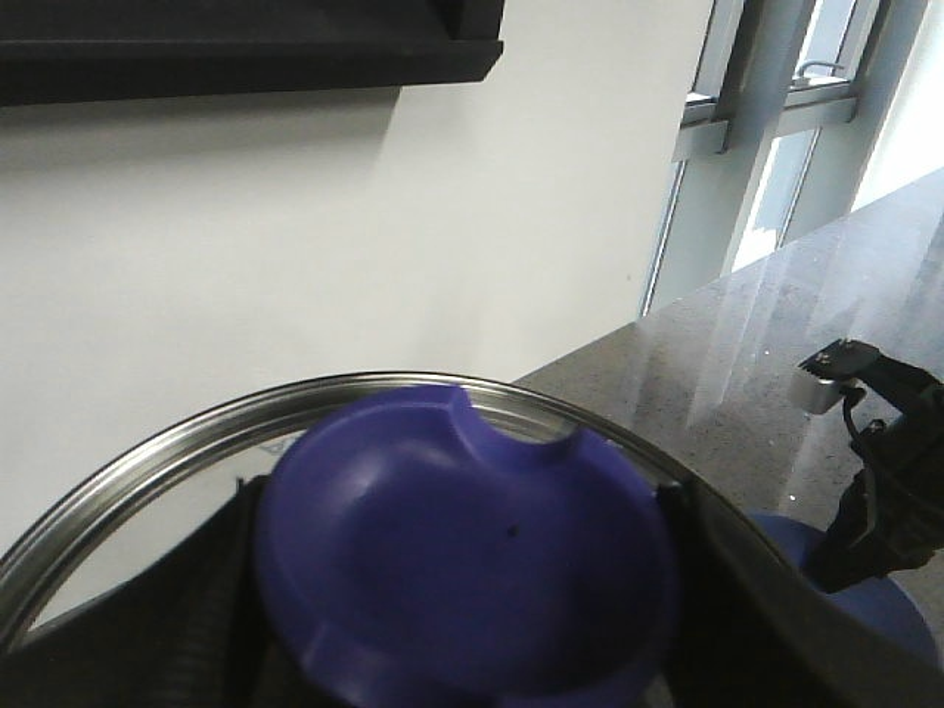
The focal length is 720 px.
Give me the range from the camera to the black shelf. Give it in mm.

239 millimetres.

